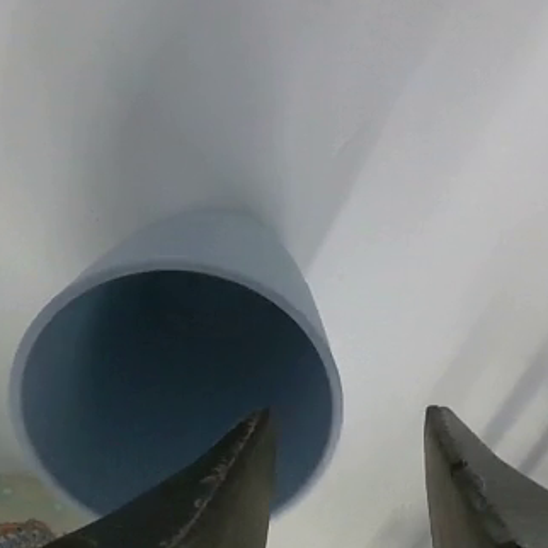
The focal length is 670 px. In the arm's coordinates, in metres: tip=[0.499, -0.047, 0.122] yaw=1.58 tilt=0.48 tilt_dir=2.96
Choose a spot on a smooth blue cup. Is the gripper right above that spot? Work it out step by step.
Smooth blue cup: pixel (189, 329)
Spot straight below the gripper: (341, 384)
Gap right in the image ≈ -0.051 m
Gap up in the image ≈ -0.021 m, ignoring height (the point only appears above the landing spot because of the viewpoint)
Image right, in the arm's axes = (cos(yaw), sin(yaw)) = (cos(1.58), sin(1.58)) = (-0.009, 1.000)
Image up, in the arm's axes = (-sin(yaw), cos(yaw)) = (-1.000, -0.009)
Move = gap right · image right + gap up · image up = -0.051 · (-0.009, 1.000) + (-0.021) · (-1.000, -0.009) = (0.021, -0.051) m
New position = tip + move = (0.499, -0.047) + (0.021, -0.051) = (0.520, -0.098) m
Distance to move = √(0.021² + (-0.051)²) = 0.055 m
Lined up (within 0.02 m)? 0.055 ≥ 0.02, so no
